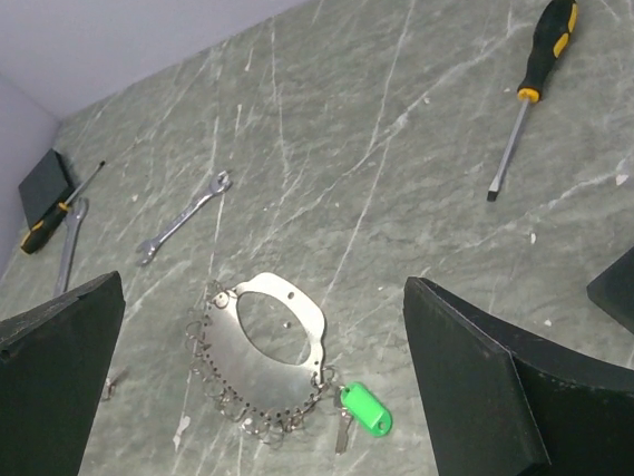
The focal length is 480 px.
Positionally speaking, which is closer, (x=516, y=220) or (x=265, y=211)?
(x=516, y=220)

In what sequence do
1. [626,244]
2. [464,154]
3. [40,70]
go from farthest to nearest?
[40,70]
[464,154]
[626,244]

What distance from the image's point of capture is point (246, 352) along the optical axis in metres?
0.477

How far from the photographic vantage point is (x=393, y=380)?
15.50 inches

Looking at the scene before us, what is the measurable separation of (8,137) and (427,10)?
79.9 centimetres

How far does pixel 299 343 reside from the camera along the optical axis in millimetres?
453

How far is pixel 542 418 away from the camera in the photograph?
0.244 ft

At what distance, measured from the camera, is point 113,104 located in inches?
34.35

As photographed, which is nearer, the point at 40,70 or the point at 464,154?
the point at 464,154

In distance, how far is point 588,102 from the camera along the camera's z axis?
16.21 inches

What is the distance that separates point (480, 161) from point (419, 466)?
0.844 ft

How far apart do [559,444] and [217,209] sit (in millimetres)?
549

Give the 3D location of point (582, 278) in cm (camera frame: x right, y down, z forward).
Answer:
(18.9, 2.8, 35.9)

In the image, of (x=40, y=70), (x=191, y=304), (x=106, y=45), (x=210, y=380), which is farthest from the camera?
(x=40, y=70)

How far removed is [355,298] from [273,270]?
10.4cm

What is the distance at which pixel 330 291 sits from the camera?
18.09 inches

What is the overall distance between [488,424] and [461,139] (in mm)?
400

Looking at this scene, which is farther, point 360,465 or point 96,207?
point 96,207

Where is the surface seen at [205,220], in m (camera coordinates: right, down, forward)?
(-0.139, -0.022, 0.595)

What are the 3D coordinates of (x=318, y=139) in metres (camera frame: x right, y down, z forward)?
(0.000, -0.113, 0.554)

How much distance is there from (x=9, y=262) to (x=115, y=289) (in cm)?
84.1

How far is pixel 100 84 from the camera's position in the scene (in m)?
0.881

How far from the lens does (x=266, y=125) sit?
0.612m
